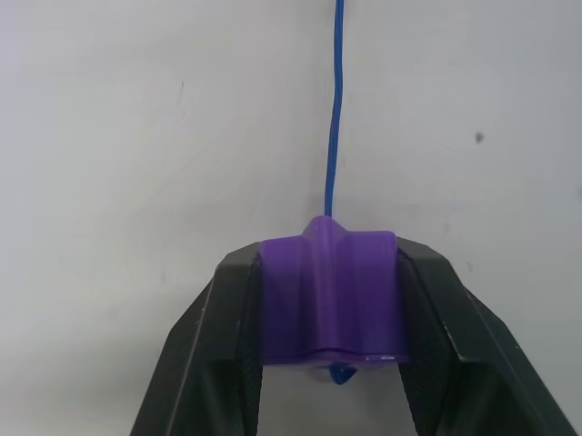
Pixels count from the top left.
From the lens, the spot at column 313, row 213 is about 4.2 inches away.
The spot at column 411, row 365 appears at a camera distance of 2.8 inches.
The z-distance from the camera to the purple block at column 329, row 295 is 2.9 inches.
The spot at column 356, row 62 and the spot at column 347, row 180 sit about 1.7 inches from each other.
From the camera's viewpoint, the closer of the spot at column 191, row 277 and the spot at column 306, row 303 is the spot at column 306, row 303.
